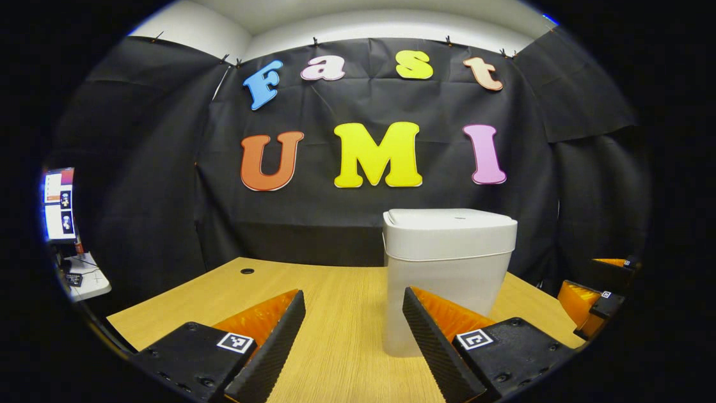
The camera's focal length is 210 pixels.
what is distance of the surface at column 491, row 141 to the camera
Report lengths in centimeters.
68.1 centimeters.
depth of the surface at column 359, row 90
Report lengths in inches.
30.8 inches.
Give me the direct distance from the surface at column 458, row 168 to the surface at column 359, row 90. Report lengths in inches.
22.3 inches.
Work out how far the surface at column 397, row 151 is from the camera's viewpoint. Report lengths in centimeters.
76.1 centimeters.
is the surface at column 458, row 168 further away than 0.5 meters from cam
Yes.
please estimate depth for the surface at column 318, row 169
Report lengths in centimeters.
78.3 centimeters.
